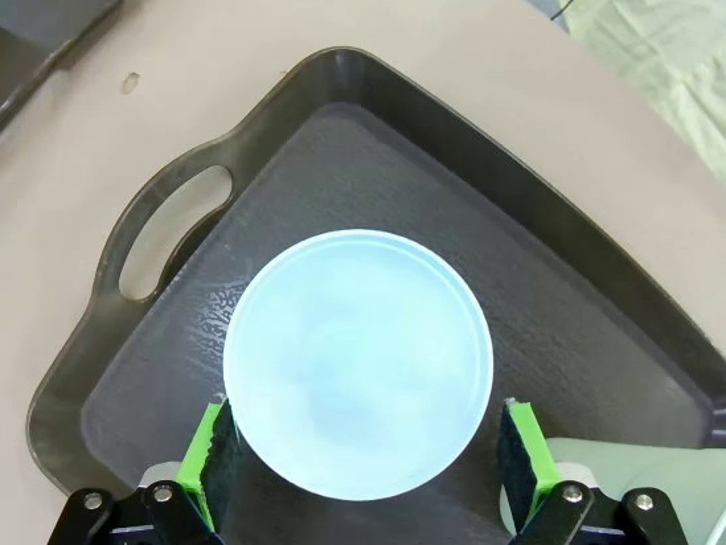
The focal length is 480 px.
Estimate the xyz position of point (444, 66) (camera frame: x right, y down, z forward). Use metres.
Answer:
(0.051, -0.129, 0.280)

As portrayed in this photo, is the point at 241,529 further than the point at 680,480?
Yes

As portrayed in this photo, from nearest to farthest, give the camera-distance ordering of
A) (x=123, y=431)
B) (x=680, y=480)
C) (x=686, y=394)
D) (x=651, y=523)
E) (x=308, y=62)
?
1. (x=651, y=523)
2. (x=680, y=480)
3. (x=123, y=431)
4. (x=308, y=62)
5. (x=686, y=394)

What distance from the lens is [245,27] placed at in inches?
10.48

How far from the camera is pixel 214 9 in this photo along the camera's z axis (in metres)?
0.267

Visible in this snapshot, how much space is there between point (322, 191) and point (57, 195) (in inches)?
6.10

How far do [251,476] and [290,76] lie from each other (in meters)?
0.209

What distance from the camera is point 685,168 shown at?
293 mm

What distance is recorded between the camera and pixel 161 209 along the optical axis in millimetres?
237

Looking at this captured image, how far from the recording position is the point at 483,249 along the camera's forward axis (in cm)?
26.0

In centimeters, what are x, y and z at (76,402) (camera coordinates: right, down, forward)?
(-14.5, 6.5, 20.7)

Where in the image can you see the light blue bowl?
(356, 357)

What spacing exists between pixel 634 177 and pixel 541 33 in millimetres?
120

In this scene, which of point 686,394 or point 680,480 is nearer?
point 680,480

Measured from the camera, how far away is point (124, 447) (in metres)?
0.213

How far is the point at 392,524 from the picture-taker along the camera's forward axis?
22.9 cm

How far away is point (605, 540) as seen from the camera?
0.292ft

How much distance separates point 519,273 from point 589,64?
17.0cm
